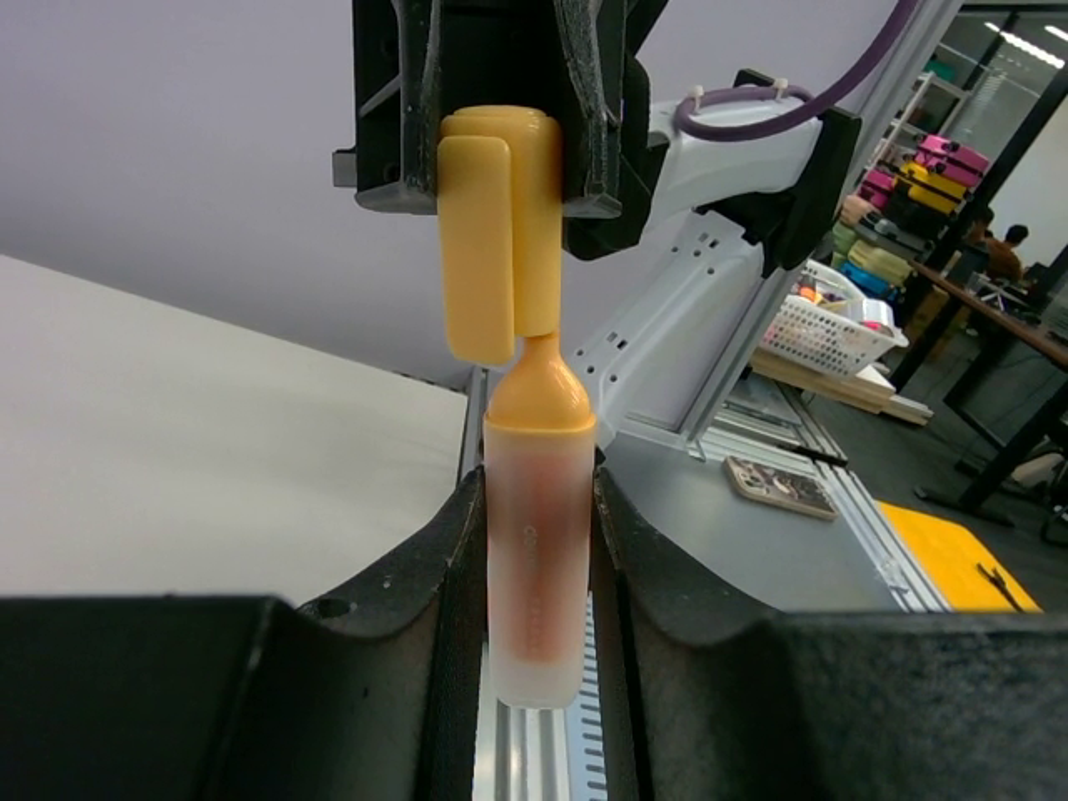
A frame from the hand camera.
What's the biggest dimension of the yellow-orange cap located at [503, 219]?
A: 9 cm B: 4 cm
Answer: B: 4 cm
Could you tell me whether the yellow-orange cap located at [503, 219] would fit into a gap 0.9 cm wide?
A: Yes B: No
Answer: B: No
Compute the depth of the yellow-orange cap located at [503, 219] in camera coordinates.
A: 11 cm B: 5 cm C: 16 cm D: 7 cm
Answer: A: 11 cm
